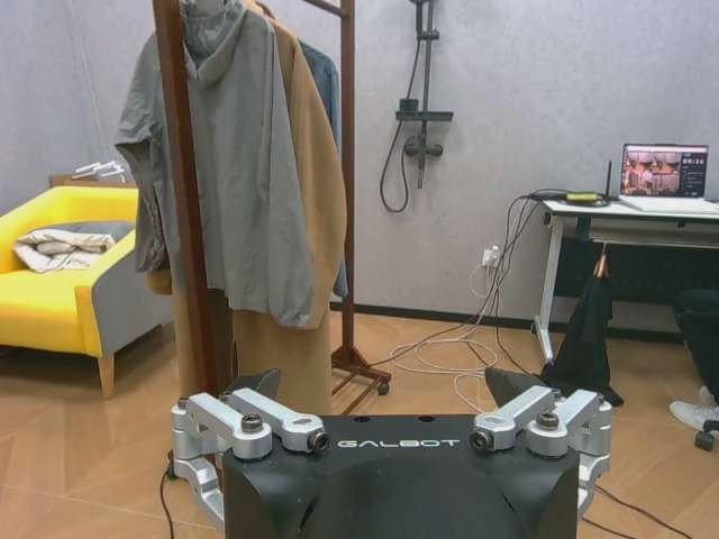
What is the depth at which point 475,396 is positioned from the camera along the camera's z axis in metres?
1.772

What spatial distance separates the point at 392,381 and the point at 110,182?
1975 millimetres

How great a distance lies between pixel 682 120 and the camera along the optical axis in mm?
1998

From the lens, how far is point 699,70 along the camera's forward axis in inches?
76.07

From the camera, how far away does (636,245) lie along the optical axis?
175.9cm

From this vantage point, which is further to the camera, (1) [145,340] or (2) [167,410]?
(1) [145,340]

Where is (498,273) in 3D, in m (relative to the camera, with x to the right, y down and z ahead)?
(0.725, -0.006, 2.358)

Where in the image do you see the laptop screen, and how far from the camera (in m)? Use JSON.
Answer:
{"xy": [663, 171], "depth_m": 1.903}

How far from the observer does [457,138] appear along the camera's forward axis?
2216mm

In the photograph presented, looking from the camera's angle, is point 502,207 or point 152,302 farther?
point 502,207

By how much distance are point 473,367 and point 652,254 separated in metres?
0.963

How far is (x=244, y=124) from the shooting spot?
0.933 meters

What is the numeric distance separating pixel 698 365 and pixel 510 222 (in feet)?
3.345

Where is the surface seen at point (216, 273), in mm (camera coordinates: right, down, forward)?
(-357, -3, 1082)

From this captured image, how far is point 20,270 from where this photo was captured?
6.288 ft

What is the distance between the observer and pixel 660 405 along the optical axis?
173.4 centimetres

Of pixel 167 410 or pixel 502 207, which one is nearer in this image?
pixel 167 410

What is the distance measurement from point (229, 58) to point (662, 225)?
1.852 meters
